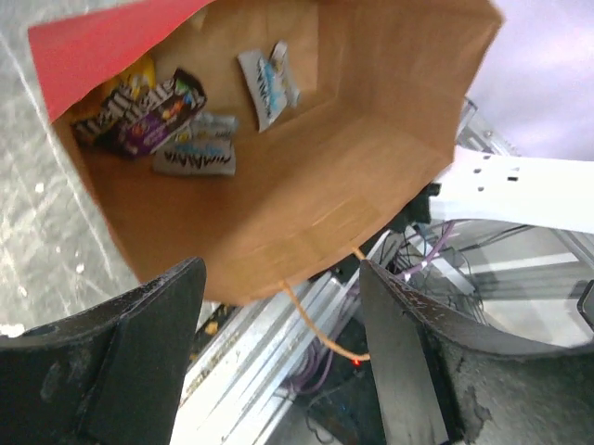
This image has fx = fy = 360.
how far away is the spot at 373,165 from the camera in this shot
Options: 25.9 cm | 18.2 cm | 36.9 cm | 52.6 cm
36.9 cm
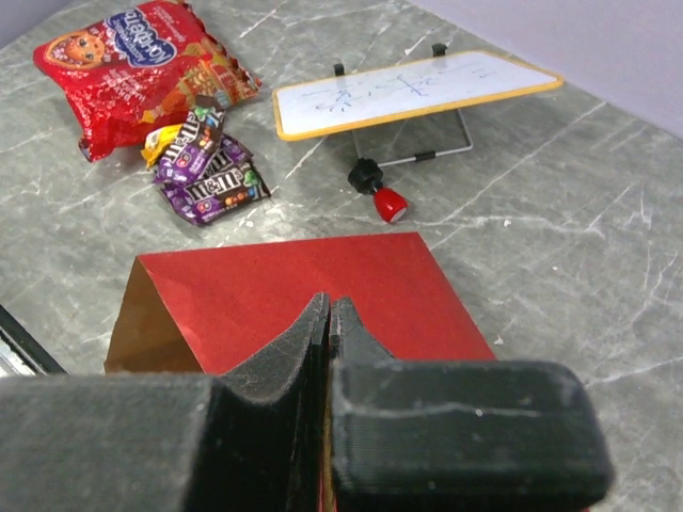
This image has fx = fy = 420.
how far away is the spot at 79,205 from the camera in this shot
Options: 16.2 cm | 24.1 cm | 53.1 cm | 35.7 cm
53.1 cm
